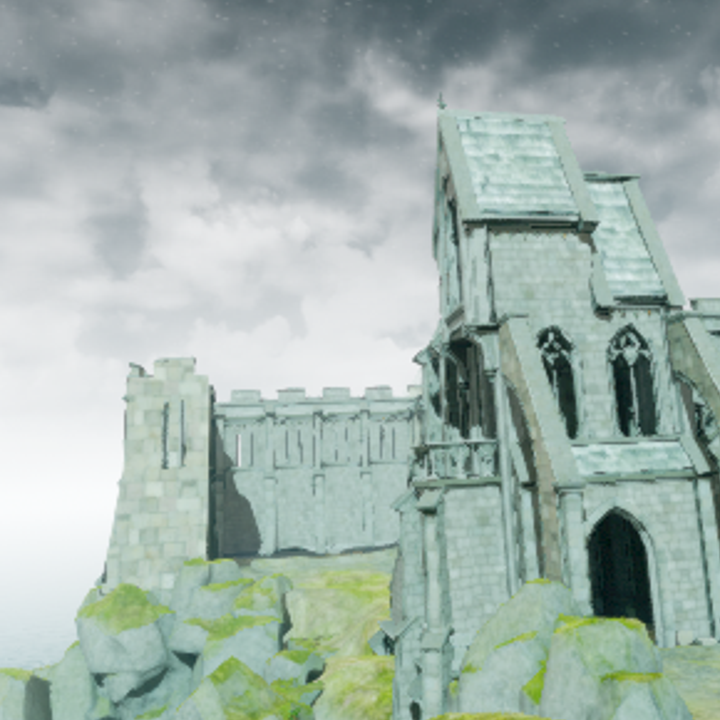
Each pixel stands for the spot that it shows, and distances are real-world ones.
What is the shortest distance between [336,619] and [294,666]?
809 cm

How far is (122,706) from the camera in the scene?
44.7m

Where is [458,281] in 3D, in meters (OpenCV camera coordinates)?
(4.16, -3.21, 32.30)

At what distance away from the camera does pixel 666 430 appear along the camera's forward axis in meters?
29.4

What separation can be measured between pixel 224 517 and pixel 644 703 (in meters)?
48.1

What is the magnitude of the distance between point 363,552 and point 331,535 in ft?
9.75

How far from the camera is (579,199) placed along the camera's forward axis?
3023 cm

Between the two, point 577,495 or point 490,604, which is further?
point 490,604

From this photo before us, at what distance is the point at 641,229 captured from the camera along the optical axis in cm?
3178

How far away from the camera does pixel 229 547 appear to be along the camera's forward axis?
202ft

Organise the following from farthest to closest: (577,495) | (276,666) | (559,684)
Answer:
(276,666)
(577,495)
(559,684)

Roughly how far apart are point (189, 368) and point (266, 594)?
47.3 ft

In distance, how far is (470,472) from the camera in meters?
34.2

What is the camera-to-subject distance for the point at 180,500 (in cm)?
4931

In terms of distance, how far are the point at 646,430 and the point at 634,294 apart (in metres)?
5.99

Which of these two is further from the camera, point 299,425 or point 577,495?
point 299,425

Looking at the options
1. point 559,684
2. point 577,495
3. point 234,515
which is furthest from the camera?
point 234,515

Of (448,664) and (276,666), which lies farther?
(276,666)

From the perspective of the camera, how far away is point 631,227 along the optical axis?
3206 centimetres

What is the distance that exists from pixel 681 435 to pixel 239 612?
26416 millimetres

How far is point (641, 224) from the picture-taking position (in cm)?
3194

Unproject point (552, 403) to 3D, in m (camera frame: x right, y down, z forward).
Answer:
(6.36, 1.42, 25.53)

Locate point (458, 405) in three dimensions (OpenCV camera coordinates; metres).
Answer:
(4.56, 2.06, 35.69)
